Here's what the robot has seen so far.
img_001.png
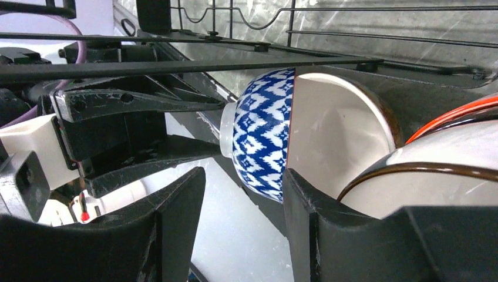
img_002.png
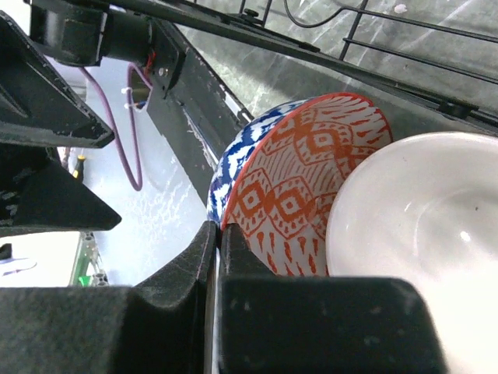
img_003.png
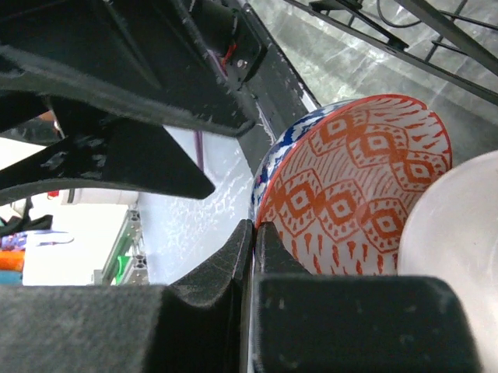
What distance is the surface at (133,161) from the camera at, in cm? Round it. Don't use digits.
twenty centimetres
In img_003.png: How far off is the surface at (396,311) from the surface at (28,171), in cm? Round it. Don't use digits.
twenty-one centimetres
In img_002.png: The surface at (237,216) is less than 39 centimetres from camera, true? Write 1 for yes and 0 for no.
1
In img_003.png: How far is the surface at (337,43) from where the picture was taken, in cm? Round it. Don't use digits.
thirty-two centimetres
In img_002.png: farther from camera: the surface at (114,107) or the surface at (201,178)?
the surface at (114,107)
